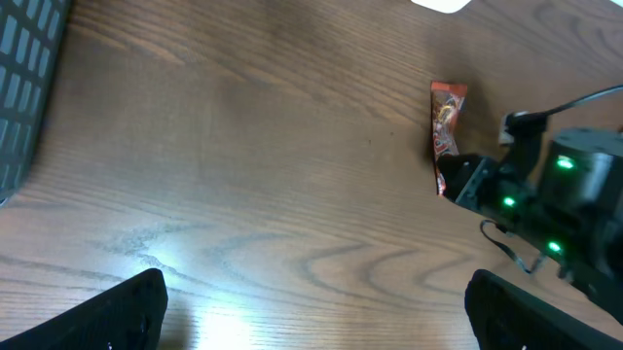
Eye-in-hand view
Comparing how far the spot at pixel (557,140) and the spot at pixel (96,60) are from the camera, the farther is the spot at pixel (96,60).
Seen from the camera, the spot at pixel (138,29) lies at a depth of 14 inches.
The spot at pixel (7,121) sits 10 inches from the camera.
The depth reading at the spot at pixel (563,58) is 23 inches.
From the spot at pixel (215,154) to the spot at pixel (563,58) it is 25 inches.
